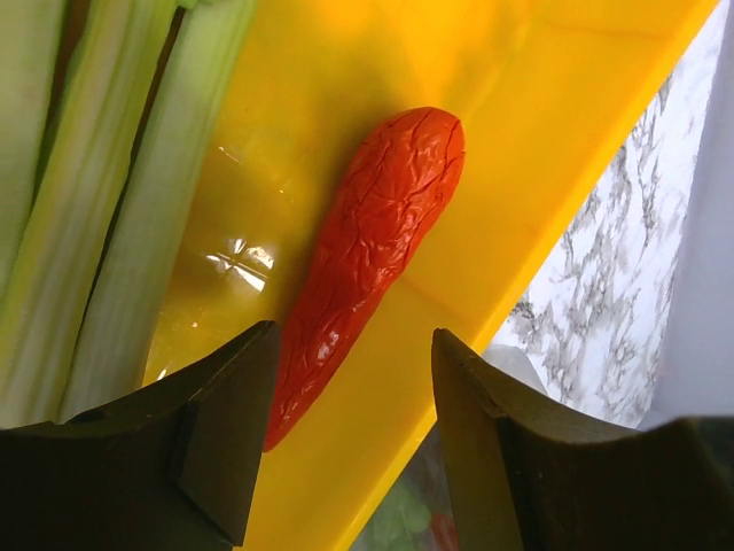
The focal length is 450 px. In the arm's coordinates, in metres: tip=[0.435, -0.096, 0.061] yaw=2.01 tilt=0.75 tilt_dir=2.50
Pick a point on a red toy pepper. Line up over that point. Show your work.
Red toy pepper: at (401, 180)
Going straight down, the gripper lands at: (317, 311)
Error right in the picture ≈ 0.027 m
Error up in the picture ≈ 0.046 m
Picture right, in the arm's axes = (cos(yaw), sin(yaw)) = (cos(2.01), sin(2.01)) = (-0.425, 0.905)
Picture up, in the arm's axes = (-sin(yaw), cos(yaw)) = (-0.905, -0.425)
Move = error right × picture right + error up × picture up = 0.027 × (-0.425, 0.905) + 0.046 × (-0.905, -0.425) = (-0.053, 0.005) m
Goal = tip + move = (0.435, -0.096) + (-0.053, 0.005) = (0.382, -0.091) m
Distance to move = √((-0.053)² + 0.005²) = 0.053 m
Lined up before moving (within 0.02 m)? 0.053 ≥ 0.02, so no
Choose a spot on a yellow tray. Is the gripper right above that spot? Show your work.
Yellow tray: at (548, 80)
Going straight down, the gripper lands at: (317, 311)
Error right in the picture ≈ 0.106 m
Error up in the picture ≈ 0.070 m
Picture right, in the arm's axes = (cos(yaw), sin(yaw)) = (cos(2.01), sin(2.01)) = (-0.425, 0.905)
Picture up, in the arm's axes = (-sin(yaw), cos(yaw)) = (-0.905, -0.425)
Move = error right × picture right + error up × picture up = 0.106 × (-0.425, 0.905) + 0.070 × (-0.905, -0.425) = (-0.108, 0.066) m
Goal = tip + move = (0.435, -0.096) + (-0.108, 0.066) = (0.327, -0.030) m
Distance to move = √((-0.108)² + 0.066²) = 0.127 m
Lined up (within 0.02 m)? 0.127 ≥ 0.02, so no
